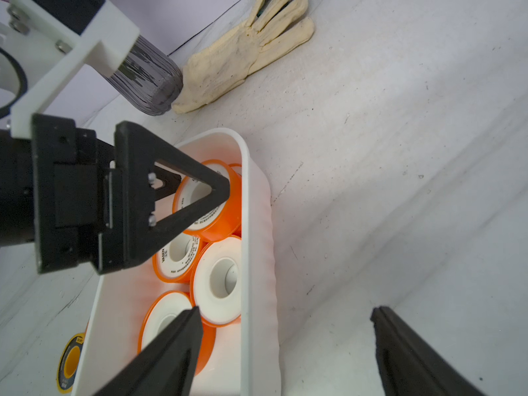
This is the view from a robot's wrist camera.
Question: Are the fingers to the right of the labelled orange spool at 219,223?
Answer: yes

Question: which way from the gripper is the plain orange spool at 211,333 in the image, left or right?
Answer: left

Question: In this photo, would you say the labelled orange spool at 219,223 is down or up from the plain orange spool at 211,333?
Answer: up

